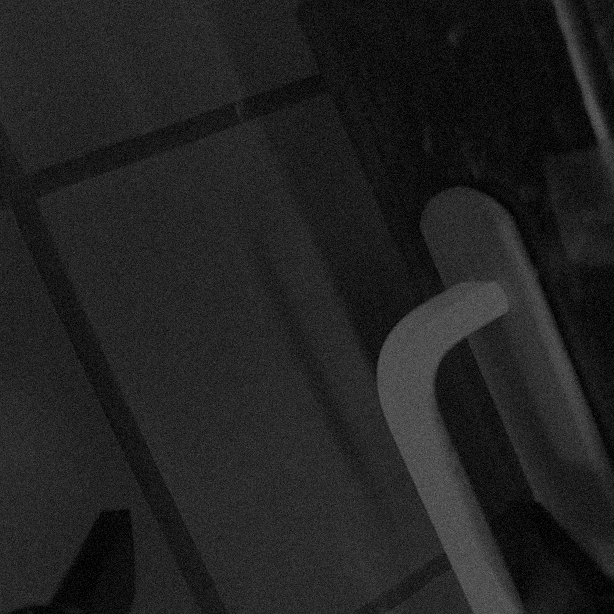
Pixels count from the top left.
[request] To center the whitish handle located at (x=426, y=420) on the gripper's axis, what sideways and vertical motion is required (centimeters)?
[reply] right: 2.6 cm, up: 3.1 cm
